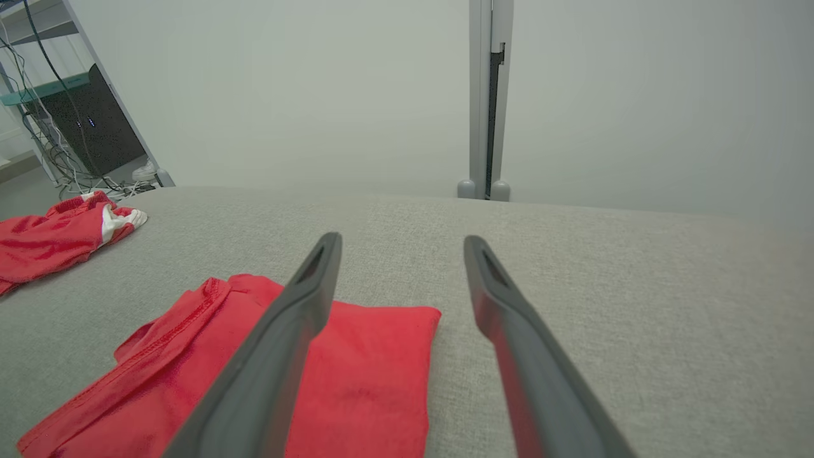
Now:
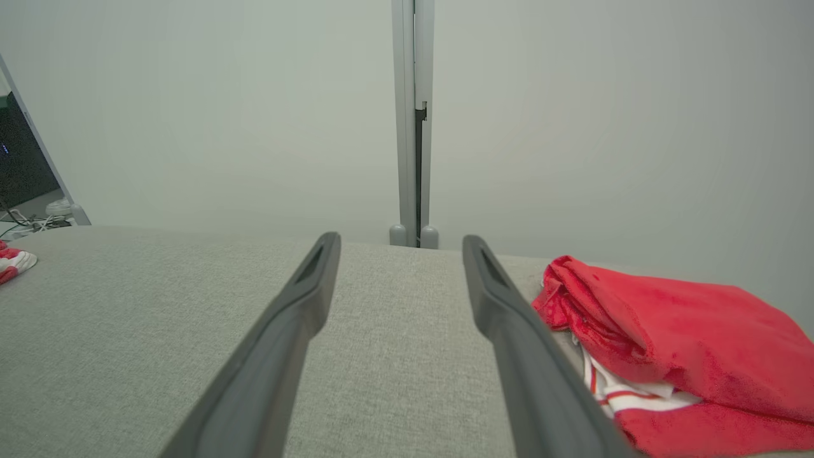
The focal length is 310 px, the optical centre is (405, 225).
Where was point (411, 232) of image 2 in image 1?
[481, 187]
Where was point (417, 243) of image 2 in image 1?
[486, 198]
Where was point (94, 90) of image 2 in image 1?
[168, 56]
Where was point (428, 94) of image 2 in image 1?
[507, 34]
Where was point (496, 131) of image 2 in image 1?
[584, 70]
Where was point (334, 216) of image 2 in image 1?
[401, 172]
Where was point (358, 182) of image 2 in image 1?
[427, 135]
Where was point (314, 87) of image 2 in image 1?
[382, 35]
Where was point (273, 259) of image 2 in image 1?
[361, 212]
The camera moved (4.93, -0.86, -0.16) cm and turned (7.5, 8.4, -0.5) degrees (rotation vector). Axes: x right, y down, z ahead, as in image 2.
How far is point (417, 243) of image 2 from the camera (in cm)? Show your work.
Match in image 1: (486, 198)
Lens distortion: small
Without the rotation = (486, 198) rotated by (-7.5, -8.4, 0.5) degrees = (439, 239)
Shift in x = 439 - 417 = 22 px
Pixels from centre = 439 - 405 = 34 px
Depth = (focal length * move right - pixels from centre * move ahead) / shift = (310 * 4.93 - 34 * (-0.16)) / 22 = (1528.3 - (-5.44)) / 22 = 1533.74 / 22 = 69.7 cm
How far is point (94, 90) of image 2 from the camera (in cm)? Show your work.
Match in image 1: (168, 56)
Lens distortion: too large to triangulate
Depth by eye: about 67.7 cm
